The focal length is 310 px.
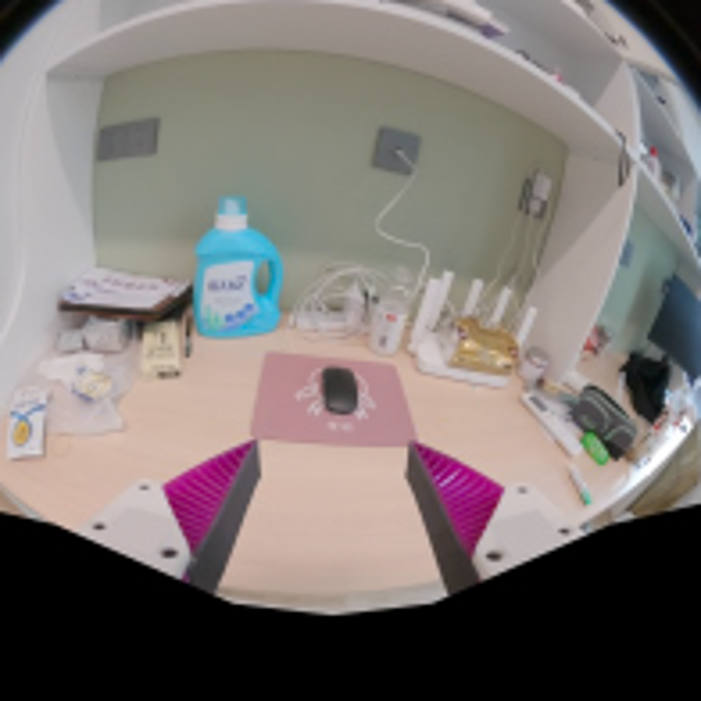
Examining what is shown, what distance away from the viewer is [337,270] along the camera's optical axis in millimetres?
684

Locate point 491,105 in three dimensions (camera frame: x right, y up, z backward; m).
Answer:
(0.329, 0.535, -0.475)

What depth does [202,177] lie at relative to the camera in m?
0.52

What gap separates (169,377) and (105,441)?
17.5cm

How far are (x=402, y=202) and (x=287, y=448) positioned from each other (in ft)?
1.74

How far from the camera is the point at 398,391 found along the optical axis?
575 mm

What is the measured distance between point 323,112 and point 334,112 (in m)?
0.02

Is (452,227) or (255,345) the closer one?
(255,345)

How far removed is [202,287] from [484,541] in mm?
582

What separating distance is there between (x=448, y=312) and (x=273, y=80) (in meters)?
0.68

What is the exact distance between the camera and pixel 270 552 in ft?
0.97

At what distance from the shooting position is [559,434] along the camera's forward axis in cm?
51.6

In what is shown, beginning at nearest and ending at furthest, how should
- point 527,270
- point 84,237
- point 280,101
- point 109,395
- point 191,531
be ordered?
point 191,531 < point 109,395 < point 280,101 < point 84,237 < point 527,270

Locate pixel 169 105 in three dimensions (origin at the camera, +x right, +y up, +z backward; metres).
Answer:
(-0.368, 0.503, -0.405)

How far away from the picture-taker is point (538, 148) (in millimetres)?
534

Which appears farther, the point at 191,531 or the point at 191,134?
the point at 191,134

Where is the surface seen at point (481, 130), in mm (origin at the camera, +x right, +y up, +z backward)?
(298, 476, -515)

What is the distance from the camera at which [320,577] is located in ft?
0.93

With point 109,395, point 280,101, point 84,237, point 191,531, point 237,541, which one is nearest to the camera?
point 191,531

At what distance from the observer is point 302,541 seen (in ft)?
1.04

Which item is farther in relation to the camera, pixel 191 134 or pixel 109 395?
pixel 191 134

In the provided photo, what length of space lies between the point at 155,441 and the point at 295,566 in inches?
10.26

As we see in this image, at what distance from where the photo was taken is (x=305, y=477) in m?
0.40
